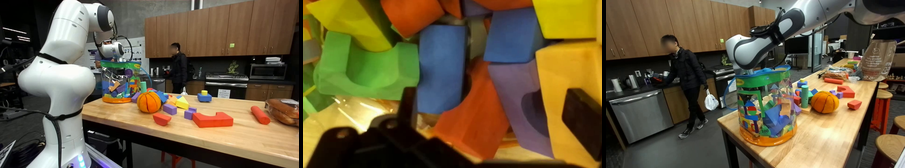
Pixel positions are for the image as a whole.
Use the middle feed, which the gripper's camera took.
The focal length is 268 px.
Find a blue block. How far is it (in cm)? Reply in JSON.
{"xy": [441, 69], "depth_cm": 20.3}
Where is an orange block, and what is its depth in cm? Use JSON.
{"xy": [475, 118], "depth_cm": 19.2}
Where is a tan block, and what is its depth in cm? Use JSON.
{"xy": [574, 68], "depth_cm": 15.1}
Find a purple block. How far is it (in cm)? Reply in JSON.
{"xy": [517, 101], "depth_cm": 18.8}
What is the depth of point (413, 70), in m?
0.207
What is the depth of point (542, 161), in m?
0.096
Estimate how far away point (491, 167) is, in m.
0.091
